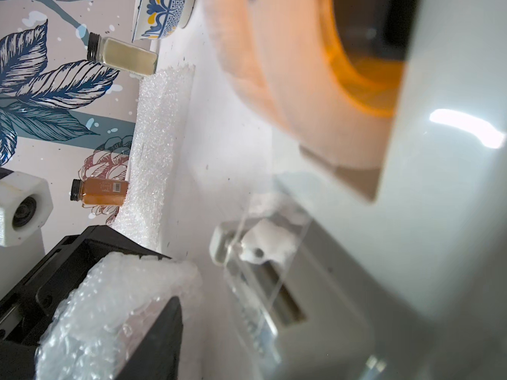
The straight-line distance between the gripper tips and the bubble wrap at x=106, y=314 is 0.06 m.
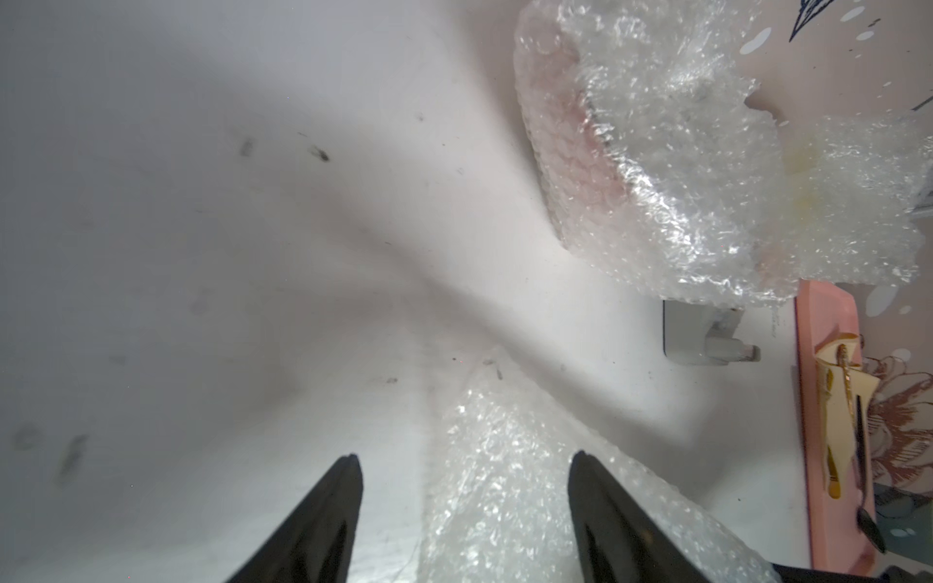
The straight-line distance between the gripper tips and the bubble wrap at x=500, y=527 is 0.08 m.
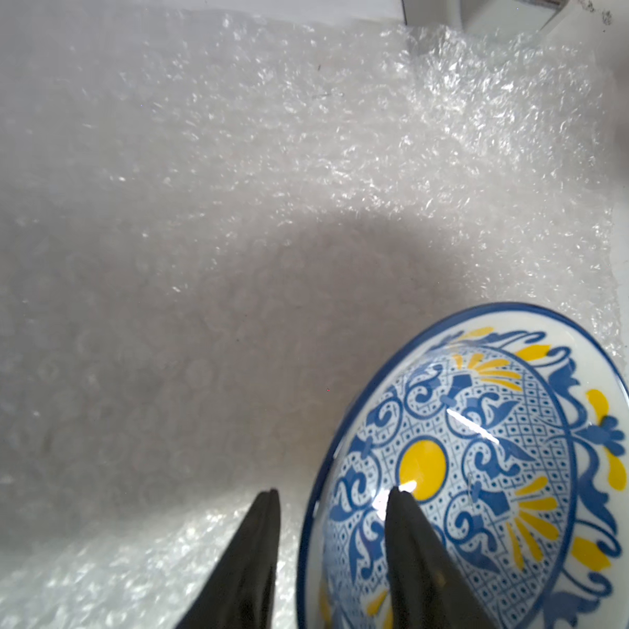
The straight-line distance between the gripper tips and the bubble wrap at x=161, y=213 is 0.10 m.
